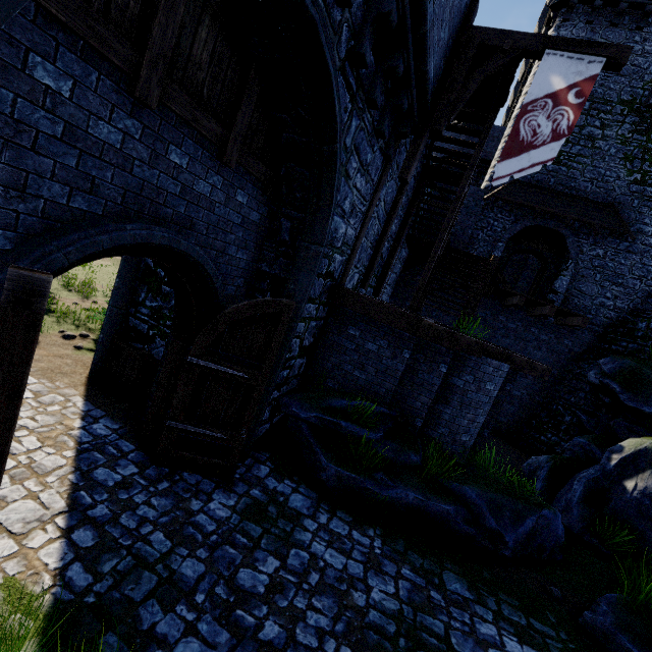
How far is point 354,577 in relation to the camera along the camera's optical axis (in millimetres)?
4754

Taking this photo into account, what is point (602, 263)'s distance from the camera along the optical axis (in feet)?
49.4

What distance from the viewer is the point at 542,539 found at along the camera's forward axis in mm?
6742

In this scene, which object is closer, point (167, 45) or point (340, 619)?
point (167, 45)

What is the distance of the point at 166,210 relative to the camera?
4031 mm

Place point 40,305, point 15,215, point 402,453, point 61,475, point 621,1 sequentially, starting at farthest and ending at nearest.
point 621,1, point 402,453, point 61,475, point 15,215, point 40,305

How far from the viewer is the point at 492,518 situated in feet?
20.6

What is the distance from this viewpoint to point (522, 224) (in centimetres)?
1590

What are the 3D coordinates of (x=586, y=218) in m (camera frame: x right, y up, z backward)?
(11.63, 4.80, -14.57)

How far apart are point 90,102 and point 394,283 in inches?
604

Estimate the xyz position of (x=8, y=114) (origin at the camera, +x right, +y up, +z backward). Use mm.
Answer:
(-2394, 1594, -2459)

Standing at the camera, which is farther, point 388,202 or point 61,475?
point 388,202

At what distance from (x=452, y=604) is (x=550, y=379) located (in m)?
14.3

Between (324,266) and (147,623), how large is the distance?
19.5 ft

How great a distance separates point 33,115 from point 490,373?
903cm

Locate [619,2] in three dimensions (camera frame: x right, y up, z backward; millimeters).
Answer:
(12981, 14286, -14398)

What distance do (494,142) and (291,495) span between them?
23.1m

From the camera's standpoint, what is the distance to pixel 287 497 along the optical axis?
5977mm

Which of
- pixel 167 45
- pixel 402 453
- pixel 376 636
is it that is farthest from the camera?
pixel 402 453

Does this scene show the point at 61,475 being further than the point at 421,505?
No

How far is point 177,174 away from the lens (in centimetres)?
398

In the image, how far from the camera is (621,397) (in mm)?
11094

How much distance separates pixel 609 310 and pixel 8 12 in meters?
19.9
